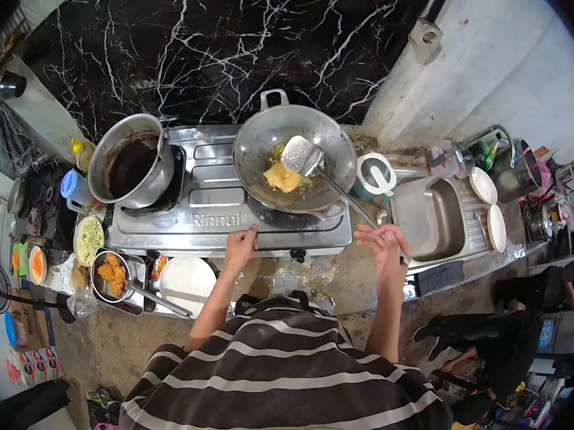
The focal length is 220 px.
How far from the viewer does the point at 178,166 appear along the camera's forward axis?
1.867 feet

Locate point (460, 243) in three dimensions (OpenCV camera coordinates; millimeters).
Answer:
(817, 137, 797)

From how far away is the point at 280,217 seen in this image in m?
0.554

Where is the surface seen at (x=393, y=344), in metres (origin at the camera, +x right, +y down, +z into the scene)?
(0.204, 0.245, 0.329)

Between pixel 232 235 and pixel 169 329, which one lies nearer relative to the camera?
pixel 232 235

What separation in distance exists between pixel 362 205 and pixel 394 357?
507 mm

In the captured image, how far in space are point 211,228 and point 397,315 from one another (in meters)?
0.463

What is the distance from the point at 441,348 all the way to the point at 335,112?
6.628 feet

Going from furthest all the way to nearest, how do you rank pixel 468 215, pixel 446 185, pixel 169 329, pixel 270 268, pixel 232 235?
pixel 169 329
pixel 446 185
pixel 468 215
pixel 270 268
pixel 232 235

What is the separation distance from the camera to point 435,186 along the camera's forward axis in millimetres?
871

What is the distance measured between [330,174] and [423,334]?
1.716m

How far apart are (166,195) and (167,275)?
25.2 cm

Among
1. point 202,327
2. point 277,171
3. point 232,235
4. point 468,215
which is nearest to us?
point 202,327

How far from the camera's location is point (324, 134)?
56.0 centimetres

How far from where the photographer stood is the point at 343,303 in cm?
62.2

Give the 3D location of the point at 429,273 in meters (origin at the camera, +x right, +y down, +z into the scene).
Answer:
(0.514, 0.211, 0.656)

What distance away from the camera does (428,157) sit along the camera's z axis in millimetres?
748

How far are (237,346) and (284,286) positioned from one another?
0.354 meters

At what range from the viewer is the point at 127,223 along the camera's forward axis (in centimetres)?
52.2

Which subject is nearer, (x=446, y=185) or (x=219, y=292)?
(x=219, y=292)

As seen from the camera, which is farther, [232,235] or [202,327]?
[232,235]

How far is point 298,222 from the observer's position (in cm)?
55.2

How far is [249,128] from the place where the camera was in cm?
52.0
